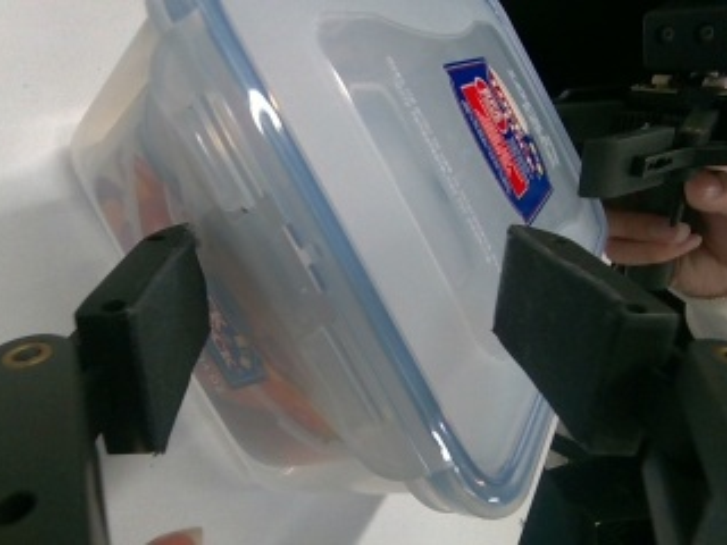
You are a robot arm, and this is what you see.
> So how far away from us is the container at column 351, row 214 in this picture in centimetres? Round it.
around 8 cm
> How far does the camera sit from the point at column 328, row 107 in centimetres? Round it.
around 8 cm
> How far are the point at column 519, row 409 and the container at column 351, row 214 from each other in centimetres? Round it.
around 5 cm
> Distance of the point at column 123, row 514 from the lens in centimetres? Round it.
around 10 cm
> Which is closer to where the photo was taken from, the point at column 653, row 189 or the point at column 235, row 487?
the point at column 235, row 487
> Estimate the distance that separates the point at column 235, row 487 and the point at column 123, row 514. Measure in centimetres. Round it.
around 3 cm
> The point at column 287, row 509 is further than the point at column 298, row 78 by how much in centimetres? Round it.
around 5 cm
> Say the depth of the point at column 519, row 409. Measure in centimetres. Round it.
around 10 cm
